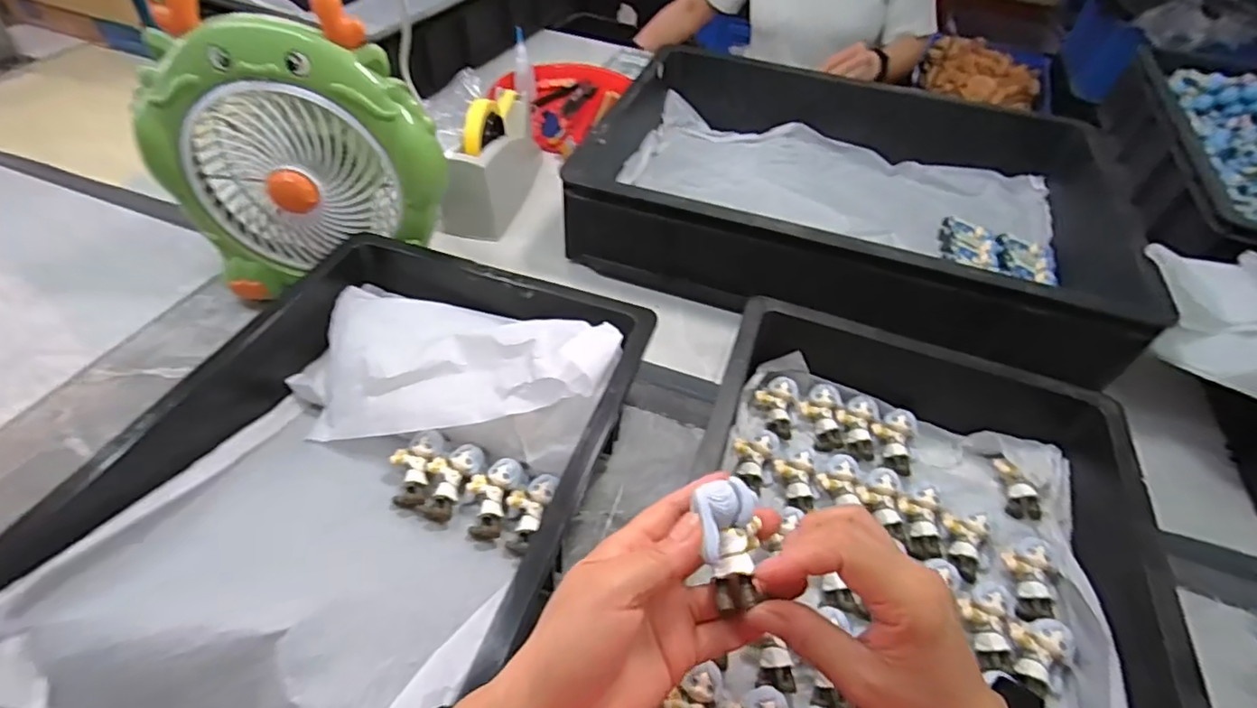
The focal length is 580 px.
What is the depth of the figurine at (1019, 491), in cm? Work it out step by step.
Edge pixels: (1004, 455), (1023, 519)
True size ≈ 5.7 cm
Size in the image = √((1023 − 1004)² + (519 − 455)²) = 67 px
Distance from the camera = focal length × true size / size in the image = 580 × 5.7 / 67 = 49.3 cm
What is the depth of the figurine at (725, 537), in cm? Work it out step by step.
Edge pixels: (719, 479), (748, 609)
True size ≈ 6.6 cm
Size in the image = √((748 − 719)² + (609 − 479)²) = 133 px
Distance from the camera = focal length × true size / size in the image = 580 × 6.6 / 133 = 28.8 cm
